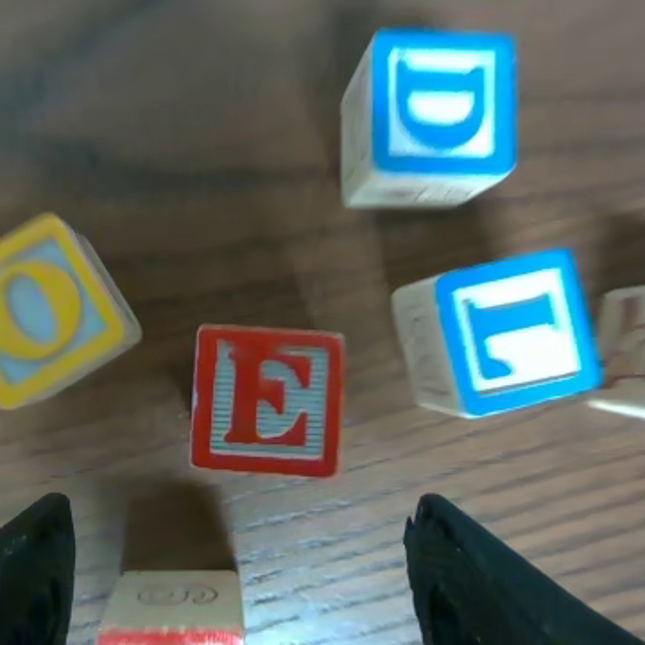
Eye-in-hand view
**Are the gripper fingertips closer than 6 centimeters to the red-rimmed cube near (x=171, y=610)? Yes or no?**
Yes

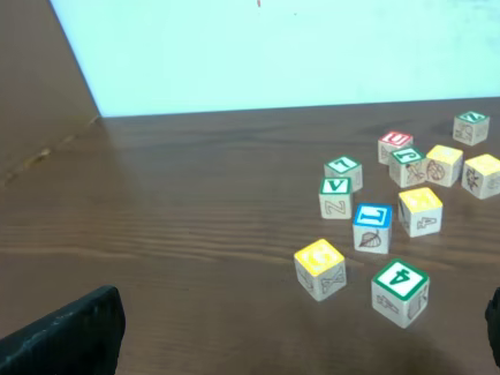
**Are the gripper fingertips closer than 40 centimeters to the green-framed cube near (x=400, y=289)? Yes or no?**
Yes

